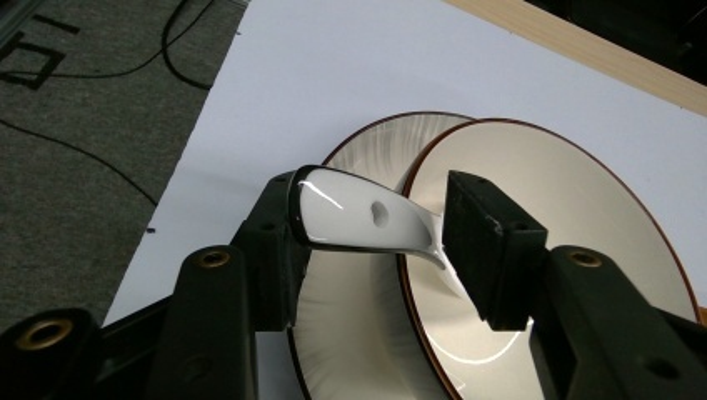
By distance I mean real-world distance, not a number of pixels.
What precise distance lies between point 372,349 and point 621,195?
4.57 inches

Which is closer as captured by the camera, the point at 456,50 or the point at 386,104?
the point at 386,104

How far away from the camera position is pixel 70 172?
0.76 meters

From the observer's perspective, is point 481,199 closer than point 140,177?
Yes

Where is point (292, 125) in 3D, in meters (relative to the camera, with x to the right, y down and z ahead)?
(-0.033, -0.040, 0.196)

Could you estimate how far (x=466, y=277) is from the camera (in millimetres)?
94

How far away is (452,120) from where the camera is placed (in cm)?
18.7

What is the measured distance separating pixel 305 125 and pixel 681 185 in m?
0.30

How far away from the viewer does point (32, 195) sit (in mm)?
716

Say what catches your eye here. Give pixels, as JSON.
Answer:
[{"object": "spoon", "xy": [367, 219]}]

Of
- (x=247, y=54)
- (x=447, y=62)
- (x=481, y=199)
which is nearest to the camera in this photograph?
(x=481, y=199)

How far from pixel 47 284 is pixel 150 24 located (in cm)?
70.2

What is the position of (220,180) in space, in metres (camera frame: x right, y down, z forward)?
(-0.063, -0.009, 0.170)

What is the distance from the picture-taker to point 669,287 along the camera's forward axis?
0.431 ft

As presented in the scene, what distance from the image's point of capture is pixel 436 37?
0.26 metres

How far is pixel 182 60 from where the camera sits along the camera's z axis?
3.139 ft

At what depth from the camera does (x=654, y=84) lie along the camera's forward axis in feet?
1.24

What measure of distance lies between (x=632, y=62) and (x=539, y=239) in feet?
1.41
